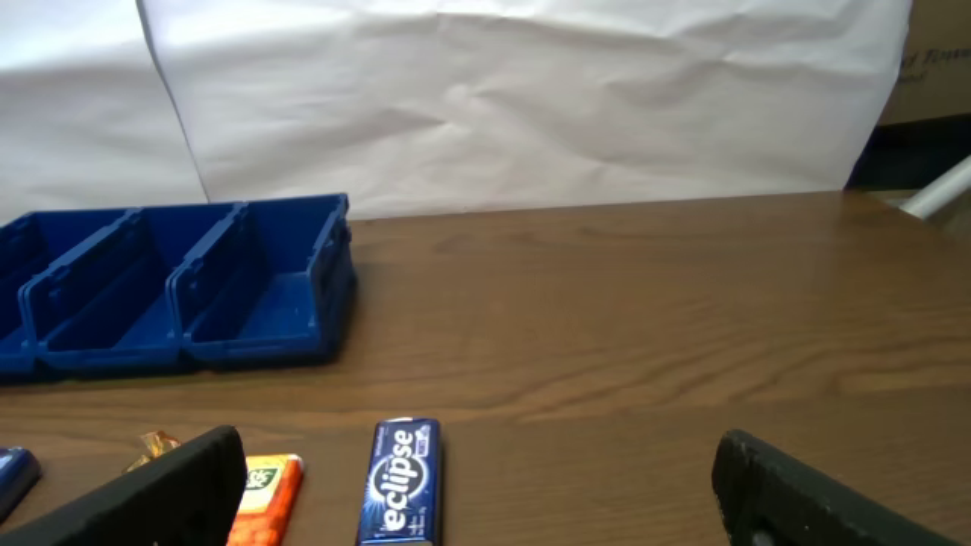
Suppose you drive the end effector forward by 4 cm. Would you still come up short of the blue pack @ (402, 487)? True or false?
true
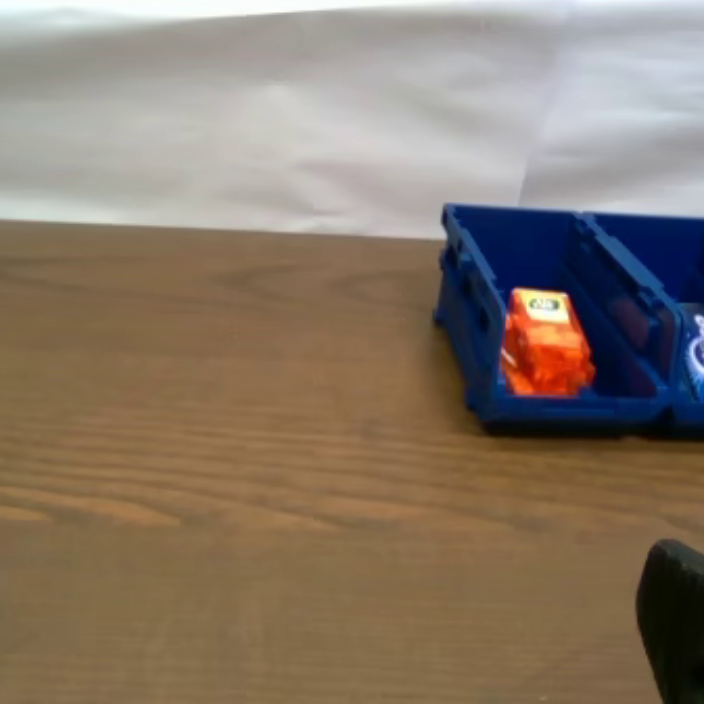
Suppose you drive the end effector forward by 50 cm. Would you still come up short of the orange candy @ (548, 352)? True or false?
false
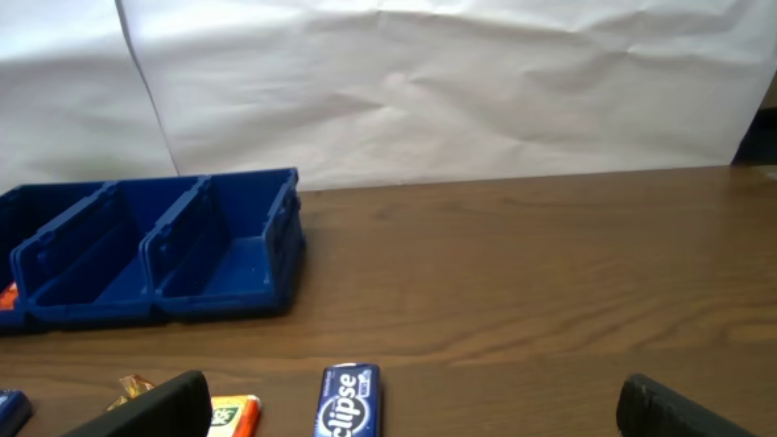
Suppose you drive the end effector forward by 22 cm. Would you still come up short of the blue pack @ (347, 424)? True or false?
false
